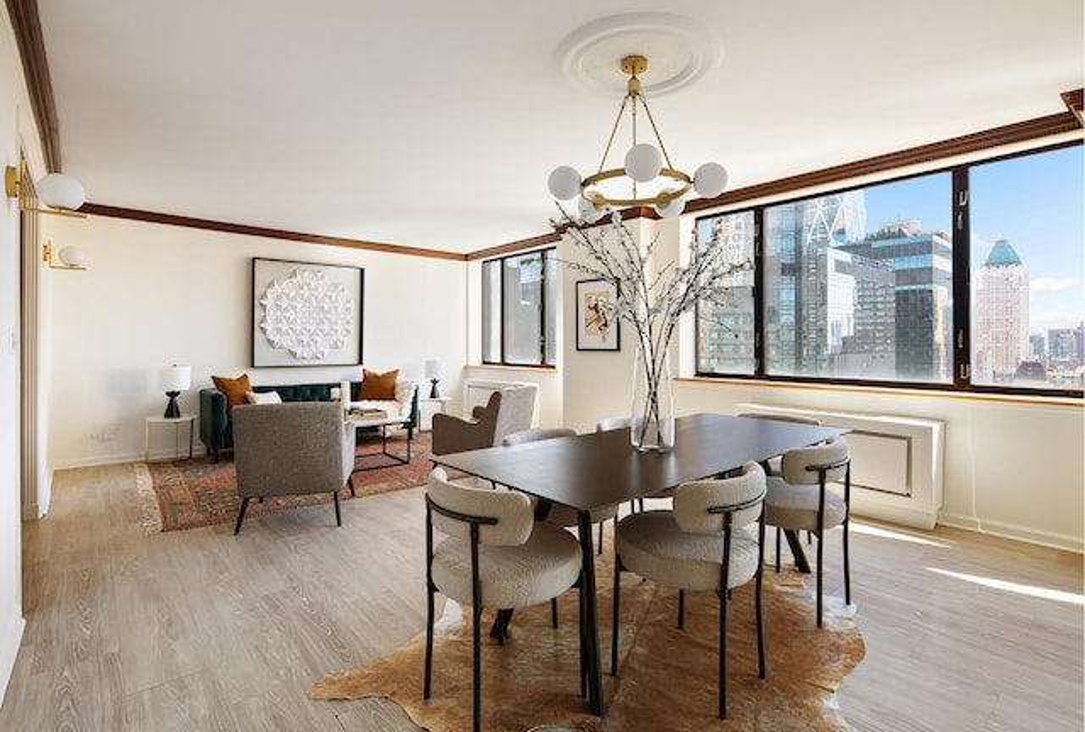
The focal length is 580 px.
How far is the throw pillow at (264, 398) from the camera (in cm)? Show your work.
Edge pixels: (246, 398), (281, 398)
Physical span ≈ 34.9 cm
Span in pixels = 281 − 246 = 35 px
Depth = focal length × physical span / span in pixels = 580 × 34.9 / 35 = 578.3 cm
